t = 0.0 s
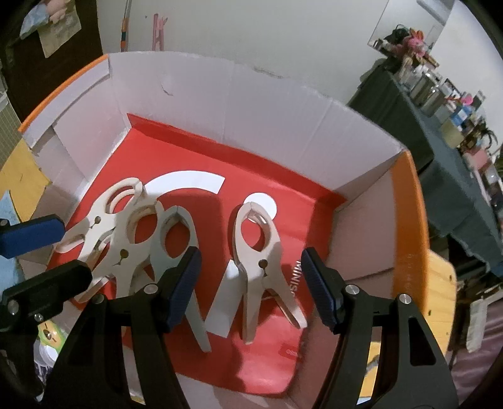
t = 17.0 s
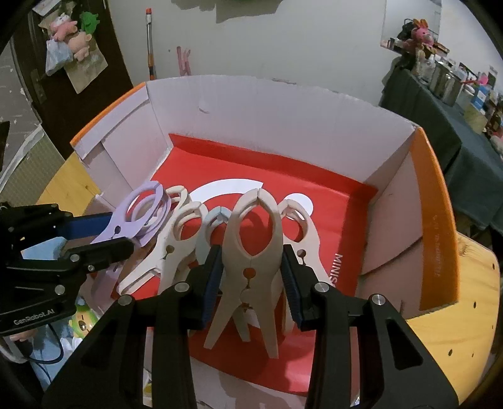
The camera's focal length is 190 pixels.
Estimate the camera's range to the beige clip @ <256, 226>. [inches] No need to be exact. about 7 inches
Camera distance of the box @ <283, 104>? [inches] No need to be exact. about 5 inches
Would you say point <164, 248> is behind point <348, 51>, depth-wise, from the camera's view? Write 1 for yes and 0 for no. 0
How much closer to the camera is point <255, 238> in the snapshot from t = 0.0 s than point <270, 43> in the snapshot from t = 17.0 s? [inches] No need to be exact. 21 inches
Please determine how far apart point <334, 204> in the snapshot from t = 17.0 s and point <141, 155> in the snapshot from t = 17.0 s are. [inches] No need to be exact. about 8 inches
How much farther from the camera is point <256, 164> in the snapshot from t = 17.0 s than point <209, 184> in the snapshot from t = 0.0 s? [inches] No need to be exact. 1 inch
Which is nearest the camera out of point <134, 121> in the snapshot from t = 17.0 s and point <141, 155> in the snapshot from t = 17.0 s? point <134, 121> in the snapshot from t = 17.0 s
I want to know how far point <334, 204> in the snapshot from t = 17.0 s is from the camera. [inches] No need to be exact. about 7 inches
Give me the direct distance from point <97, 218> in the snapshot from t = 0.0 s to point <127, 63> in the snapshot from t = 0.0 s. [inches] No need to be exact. about 5 inches
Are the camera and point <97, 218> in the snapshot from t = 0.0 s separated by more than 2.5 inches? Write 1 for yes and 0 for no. 1
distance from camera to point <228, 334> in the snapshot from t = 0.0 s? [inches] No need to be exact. about 5 inches
